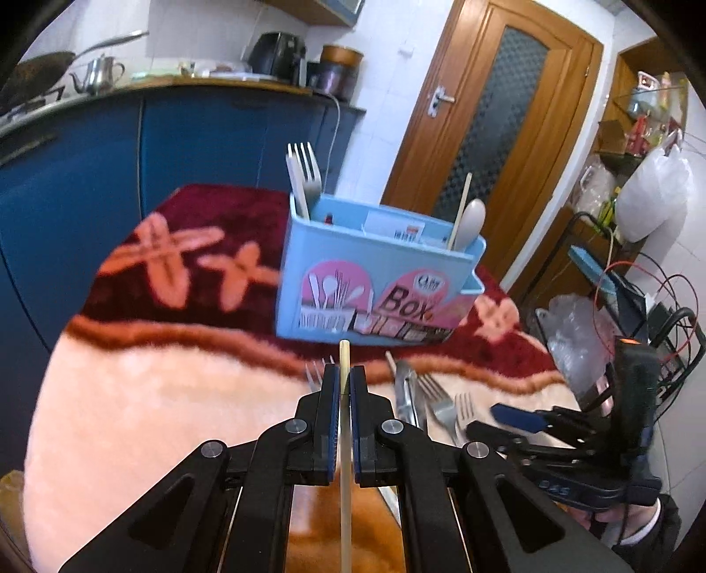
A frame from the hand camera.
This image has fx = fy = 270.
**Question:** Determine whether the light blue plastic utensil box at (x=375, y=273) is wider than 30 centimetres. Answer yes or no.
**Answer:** no

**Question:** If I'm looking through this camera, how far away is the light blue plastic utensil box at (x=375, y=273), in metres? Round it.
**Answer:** The distance between the lens and the light blue plastic utensil box at (x=375, y=273) is 0.19 metres.

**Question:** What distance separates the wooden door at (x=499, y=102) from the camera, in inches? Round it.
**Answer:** The estimated depth of the wooden door at (x=499, y=102) from the camera is 36 inches.

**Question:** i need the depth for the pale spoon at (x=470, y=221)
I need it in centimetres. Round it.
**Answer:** The range from the camera to the pale spoon at (x=470, y=221) is 25 centimetres.

